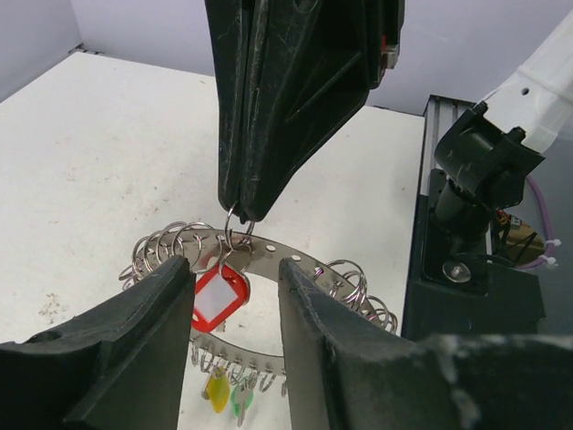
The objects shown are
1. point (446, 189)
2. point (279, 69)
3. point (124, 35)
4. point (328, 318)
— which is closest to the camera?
point (328, 318)

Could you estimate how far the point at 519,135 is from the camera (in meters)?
0.382

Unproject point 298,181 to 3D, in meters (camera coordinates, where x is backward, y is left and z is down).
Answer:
(-0.555, -0.015, -0.046)

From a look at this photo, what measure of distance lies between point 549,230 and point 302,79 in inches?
19.76

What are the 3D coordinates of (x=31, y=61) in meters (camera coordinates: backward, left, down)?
(-0.724, 0.500, -0.302)

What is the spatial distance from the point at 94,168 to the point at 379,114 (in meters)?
0.467

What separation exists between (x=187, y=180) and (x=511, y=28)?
1.767ft

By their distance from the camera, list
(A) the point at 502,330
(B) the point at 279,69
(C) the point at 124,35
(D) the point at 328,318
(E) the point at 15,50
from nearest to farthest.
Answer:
(D) the point at 328,318 < (B) the point at 279,69 < (A) the point at 502,330 < (E) the point at 15,50 < (C) the point at 124,35

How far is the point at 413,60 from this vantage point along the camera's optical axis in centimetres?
69.6

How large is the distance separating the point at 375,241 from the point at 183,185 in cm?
26.3

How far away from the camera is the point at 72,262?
43.1 cm

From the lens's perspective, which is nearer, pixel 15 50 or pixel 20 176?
pixel 20 176

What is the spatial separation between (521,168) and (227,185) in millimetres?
362

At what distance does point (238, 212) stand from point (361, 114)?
57.2 centimetres

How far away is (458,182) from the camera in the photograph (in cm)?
43.3

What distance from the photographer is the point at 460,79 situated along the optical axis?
0.697 metres

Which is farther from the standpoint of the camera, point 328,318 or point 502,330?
point 502,330

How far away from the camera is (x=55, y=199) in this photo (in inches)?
19.51

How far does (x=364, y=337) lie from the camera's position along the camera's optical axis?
0.076 meters

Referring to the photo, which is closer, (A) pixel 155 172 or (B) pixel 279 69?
(B) pixel 279 69

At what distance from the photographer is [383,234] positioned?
500 mm

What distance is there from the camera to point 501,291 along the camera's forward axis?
1.489ft

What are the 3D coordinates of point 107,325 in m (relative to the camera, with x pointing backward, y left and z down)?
(-0.077, 0.037, 0.023)
